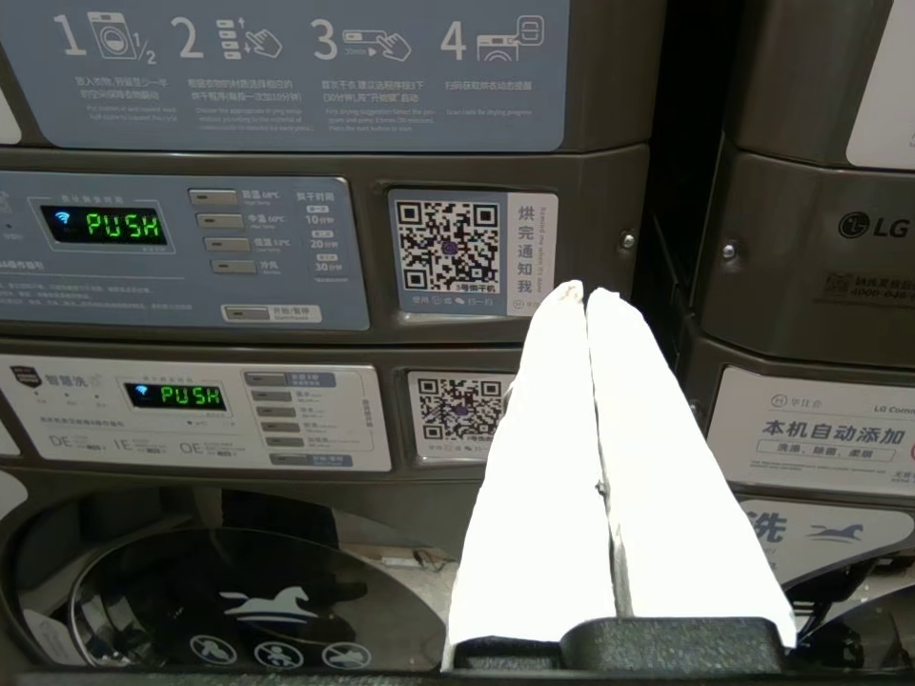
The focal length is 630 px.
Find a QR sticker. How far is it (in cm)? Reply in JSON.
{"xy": [448, 232], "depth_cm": 38.0}
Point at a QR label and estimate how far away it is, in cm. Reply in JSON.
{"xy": [457, 398], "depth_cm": 46.0}
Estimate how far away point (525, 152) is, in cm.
35.3
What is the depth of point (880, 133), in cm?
33.0
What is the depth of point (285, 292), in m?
0.398
